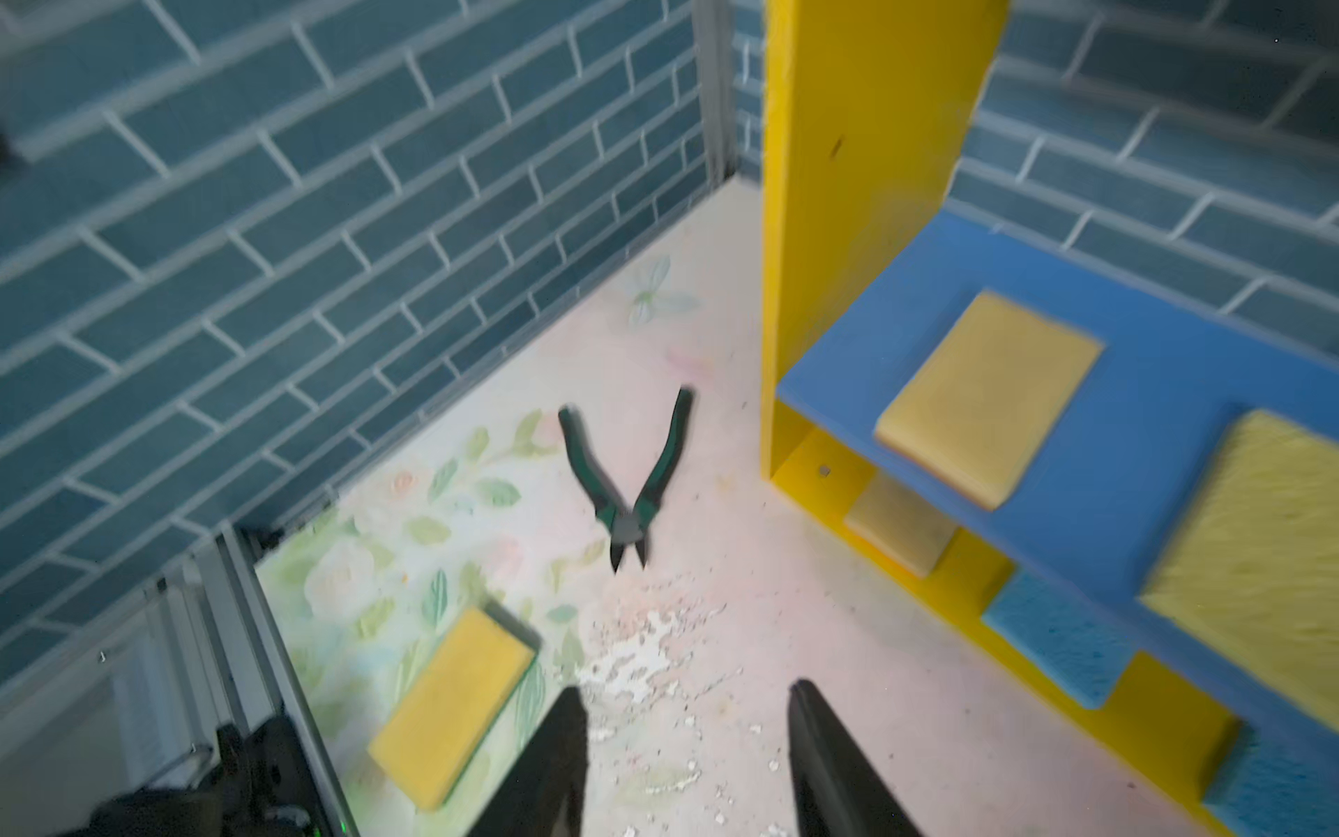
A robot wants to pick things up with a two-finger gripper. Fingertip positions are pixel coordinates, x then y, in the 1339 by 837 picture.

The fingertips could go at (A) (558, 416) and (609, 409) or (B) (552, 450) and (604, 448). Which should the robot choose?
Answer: B

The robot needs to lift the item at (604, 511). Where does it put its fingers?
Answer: [[581, 508], [621, 485]]

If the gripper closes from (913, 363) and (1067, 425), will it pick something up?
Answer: Yes

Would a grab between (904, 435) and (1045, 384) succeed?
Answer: No

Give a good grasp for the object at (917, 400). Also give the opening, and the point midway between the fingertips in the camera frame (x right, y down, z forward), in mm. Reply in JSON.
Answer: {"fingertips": [[911, 360], [1064, 443]], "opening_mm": 90, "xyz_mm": [178, -22, 279]}

